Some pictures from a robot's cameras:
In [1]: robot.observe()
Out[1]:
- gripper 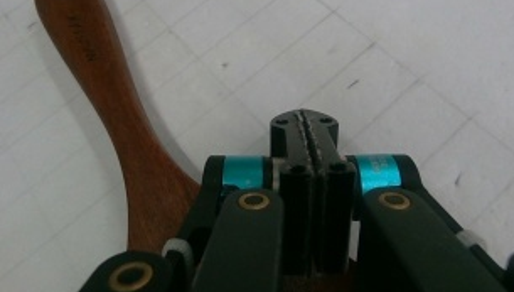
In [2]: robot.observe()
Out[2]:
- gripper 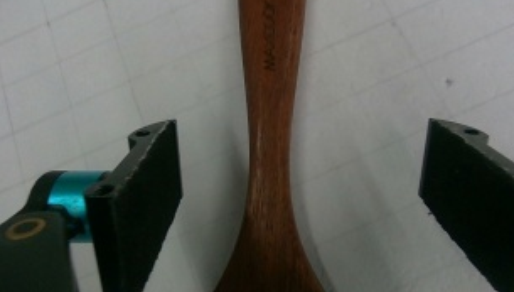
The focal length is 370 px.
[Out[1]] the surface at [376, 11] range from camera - 0.127 m.
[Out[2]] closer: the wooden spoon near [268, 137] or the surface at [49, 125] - The wooden spoon near [268, 137].
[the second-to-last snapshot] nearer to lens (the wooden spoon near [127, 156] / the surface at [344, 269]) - The surface at [344, 269].
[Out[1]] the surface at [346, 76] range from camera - 0.120 m.
